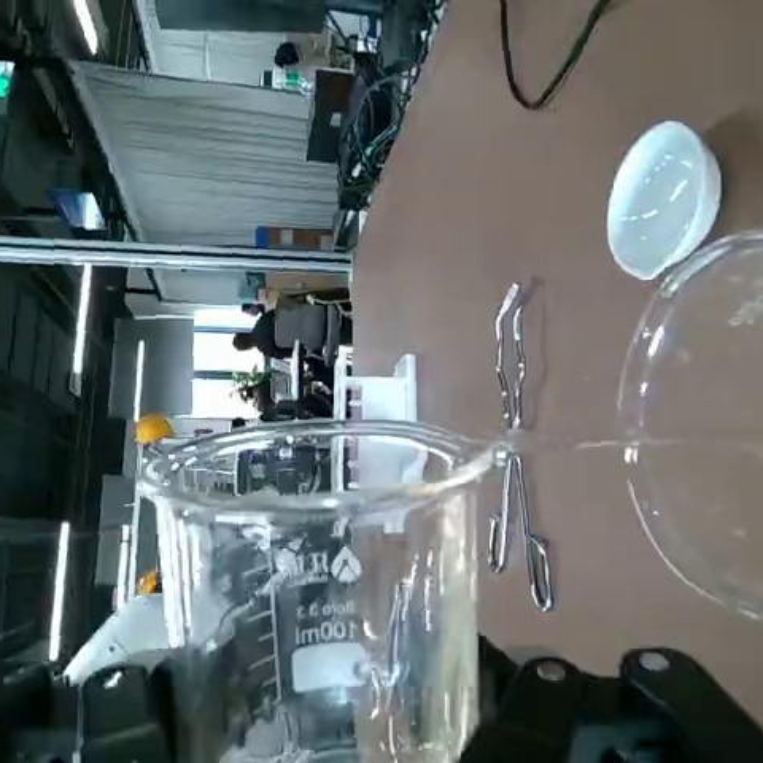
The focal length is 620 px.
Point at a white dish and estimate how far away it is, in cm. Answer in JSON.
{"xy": [665, 191], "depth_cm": 27.2}
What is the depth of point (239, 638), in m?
0.097
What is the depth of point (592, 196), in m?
0.370
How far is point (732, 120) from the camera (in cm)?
26.1
